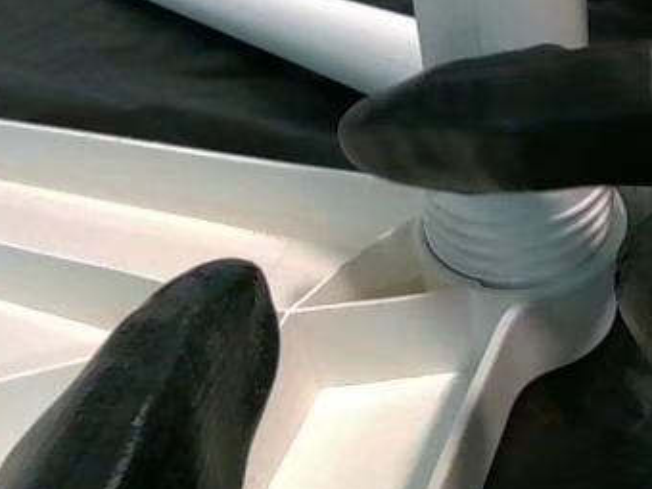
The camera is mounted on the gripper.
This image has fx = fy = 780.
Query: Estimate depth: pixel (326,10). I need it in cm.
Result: Approximately 26.6 cm.
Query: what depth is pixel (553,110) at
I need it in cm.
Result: The camera is 12.1 cm from pixel (553,110).
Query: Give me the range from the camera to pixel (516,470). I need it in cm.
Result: About 17.5 cm from the camera.
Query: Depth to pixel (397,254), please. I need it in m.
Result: Pixel (397,254) sits about 0.196 m away.
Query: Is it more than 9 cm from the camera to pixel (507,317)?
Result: Yes
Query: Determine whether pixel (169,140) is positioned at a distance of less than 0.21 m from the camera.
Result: No
